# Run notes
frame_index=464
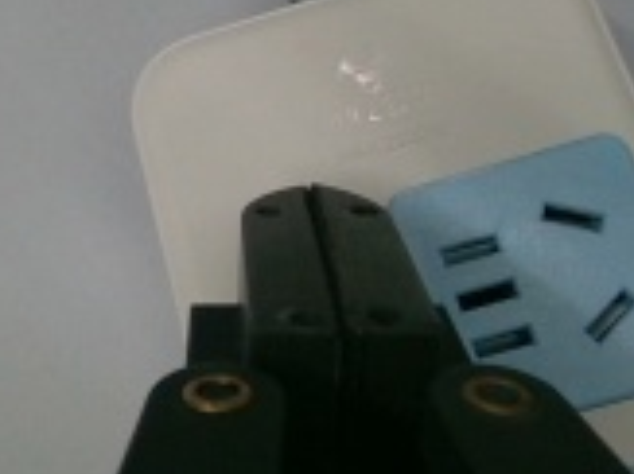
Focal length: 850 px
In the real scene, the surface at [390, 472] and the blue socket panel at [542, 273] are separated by 0.049 m, point to point.
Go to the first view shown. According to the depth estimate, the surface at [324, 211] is 0.093 m from the camera.
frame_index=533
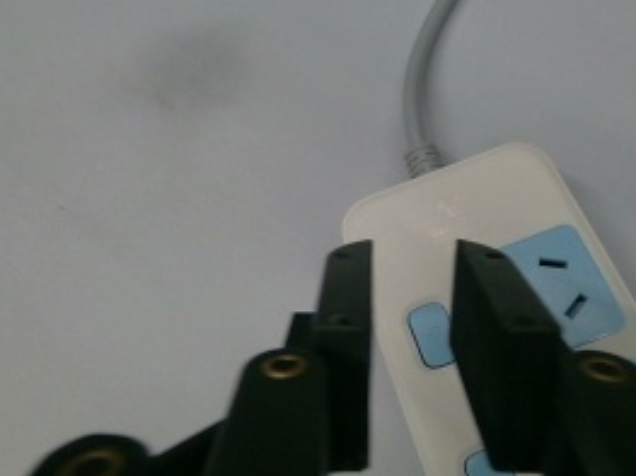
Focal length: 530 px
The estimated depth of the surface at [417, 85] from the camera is 0.213 m.
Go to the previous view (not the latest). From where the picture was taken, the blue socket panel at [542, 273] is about 0.115 m away.
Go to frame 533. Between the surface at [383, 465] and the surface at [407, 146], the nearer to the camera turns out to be the surface at [383, 465].
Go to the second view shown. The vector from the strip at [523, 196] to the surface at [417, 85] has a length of 0.079 m.
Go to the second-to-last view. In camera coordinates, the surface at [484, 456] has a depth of 0.062 m.
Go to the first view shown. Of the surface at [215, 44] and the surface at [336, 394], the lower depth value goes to the surface at [336, 394].
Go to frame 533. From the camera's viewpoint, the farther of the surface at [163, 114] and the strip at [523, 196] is the surface at [163, 114].
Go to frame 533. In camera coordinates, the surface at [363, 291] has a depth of 0.089 m.
